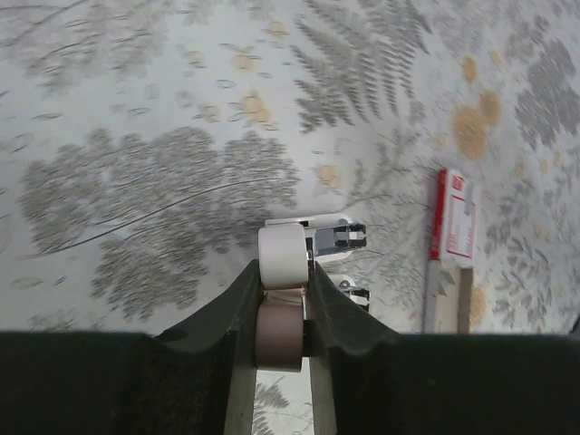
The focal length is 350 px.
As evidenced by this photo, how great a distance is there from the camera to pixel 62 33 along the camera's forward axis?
0.15m

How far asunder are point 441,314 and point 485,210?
0.10 meters

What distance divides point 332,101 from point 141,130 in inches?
4.59

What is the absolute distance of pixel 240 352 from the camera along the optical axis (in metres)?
0.07

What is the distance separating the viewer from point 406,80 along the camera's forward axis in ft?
0.85

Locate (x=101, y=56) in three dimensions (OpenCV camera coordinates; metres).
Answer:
(-0.087, -0.075, 0.159)

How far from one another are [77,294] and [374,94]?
0.692 feet

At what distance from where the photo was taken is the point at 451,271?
0.861 feet

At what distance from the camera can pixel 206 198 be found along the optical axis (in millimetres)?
179

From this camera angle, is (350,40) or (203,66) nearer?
(203,66)

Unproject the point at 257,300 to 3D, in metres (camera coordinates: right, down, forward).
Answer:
(-0.011, 0.025, 0.111)

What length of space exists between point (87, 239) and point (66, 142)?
43mm

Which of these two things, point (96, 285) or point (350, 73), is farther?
point (350, 73)

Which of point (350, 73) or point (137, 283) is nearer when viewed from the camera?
point (137, 283)

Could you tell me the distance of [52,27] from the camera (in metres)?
0.15

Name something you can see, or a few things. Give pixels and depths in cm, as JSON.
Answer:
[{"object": "red staple box", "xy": [456, 217], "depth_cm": 25.5}]

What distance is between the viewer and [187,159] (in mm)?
175

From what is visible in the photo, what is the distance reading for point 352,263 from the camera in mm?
222
